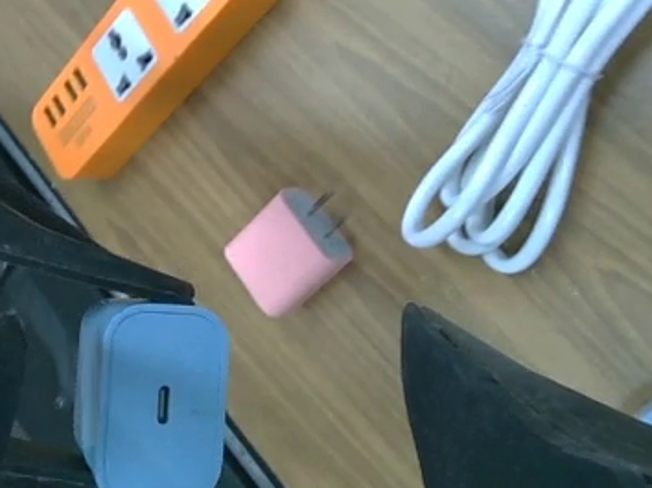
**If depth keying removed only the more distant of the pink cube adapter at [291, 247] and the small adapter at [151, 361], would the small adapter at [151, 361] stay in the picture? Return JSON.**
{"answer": "yes"}

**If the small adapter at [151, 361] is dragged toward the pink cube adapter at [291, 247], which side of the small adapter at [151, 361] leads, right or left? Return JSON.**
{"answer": "right"}

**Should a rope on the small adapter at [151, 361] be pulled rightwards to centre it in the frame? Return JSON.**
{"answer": "yes"}

